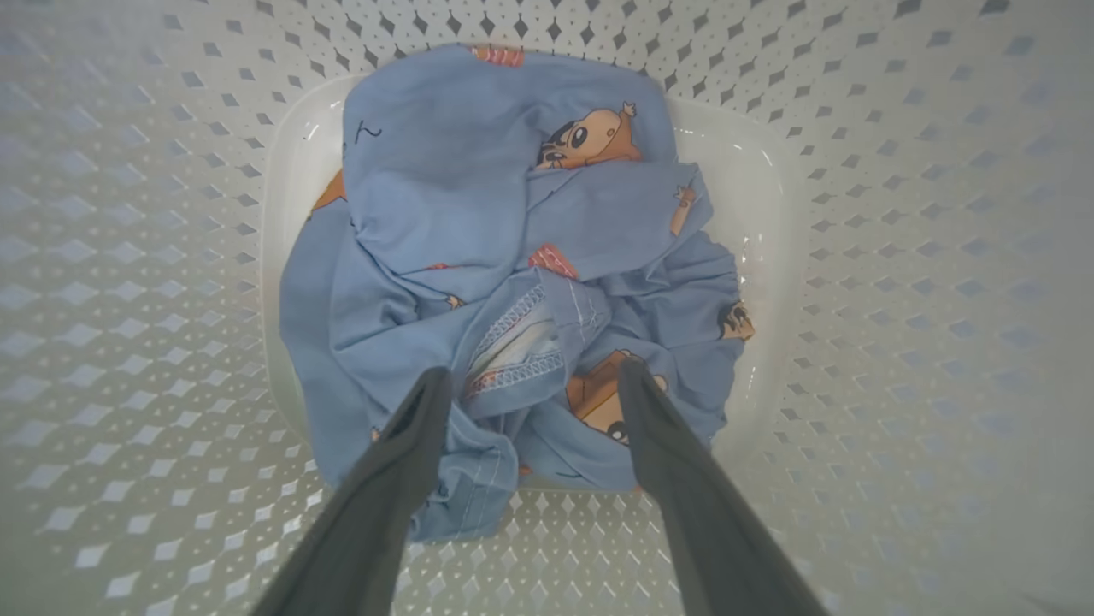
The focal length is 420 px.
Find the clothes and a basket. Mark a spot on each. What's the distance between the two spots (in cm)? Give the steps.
Clothes: pixel (444, 188), depth: about 14.4 cm
Basket: pixel (898, 257), depth: about 13.3 cm
Gap across the image: about 15.1 cm
Depth gap = 14.4 - 13.3 = 1.1 cm
Distance = sqrt(gap across the image^2 + depth gap^2) = sqrt(15.1^2 + 1.1^2) = 15.1 cm
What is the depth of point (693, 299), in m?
0.158
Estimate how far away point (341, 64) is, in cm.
14.5
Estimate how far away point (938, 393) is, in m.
0.121
